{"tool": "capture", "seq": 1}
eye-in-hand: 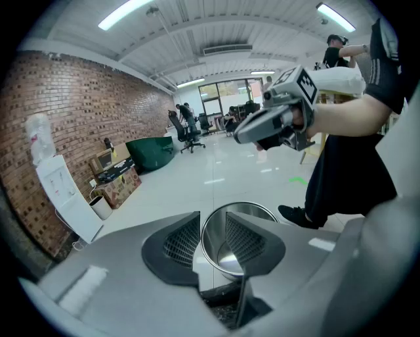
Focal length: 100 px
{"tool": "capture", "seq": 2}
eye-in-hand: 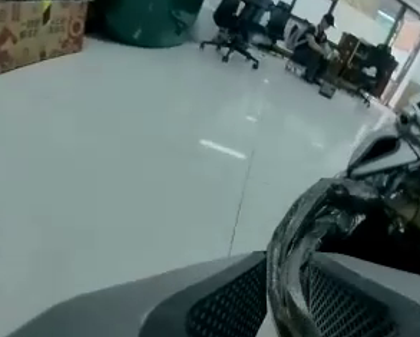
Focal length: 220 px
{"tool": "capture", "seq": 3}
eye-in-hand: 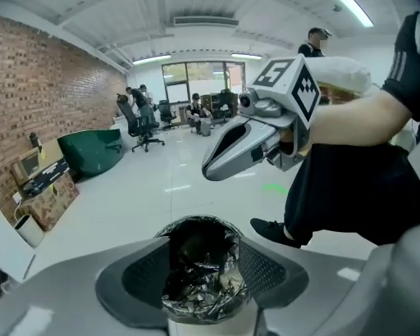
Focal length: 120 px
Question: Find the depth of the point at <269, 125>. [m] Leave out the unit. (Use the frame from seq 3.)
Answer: 0.14

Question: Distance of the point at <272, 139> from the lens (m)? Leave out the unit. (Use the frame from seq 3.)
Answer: 0.15

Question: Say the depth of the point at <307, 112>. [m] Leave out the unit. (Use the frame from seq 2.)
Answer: 1.51

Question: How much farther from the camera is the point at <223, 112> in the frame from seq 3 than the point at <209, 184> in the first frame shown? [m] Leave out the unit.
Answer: 2.62

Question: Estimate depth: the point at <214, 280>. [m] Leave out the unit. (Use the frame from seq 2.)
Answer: 0.08

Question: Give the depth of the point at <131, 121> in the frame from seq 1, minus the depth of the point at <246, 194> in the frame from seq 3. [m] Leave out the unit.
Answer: 0.86

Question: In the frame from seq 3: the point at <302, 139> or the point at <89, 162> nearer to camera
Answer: point at <302, 139>

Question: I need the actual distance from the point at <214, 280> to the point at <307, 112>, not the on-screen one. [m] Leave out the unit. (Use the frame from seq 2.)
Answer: 1.67

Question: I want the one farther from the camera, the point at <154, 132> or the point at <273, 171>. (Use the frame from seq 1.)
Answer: point at <154, 132>

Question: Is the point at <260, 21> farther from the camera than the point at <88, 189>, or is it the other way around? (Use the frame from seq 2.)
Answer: point at <260, 21>

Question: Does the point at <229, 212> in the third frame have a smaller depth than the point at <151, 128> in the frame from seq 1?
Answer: yes

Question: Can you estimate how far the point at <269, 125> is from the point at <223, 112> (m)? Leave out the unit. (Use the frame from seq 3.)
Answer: 3.91

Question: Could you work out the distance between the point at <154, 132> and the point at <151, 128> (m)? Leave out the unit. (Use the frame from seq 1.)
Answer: 0.16

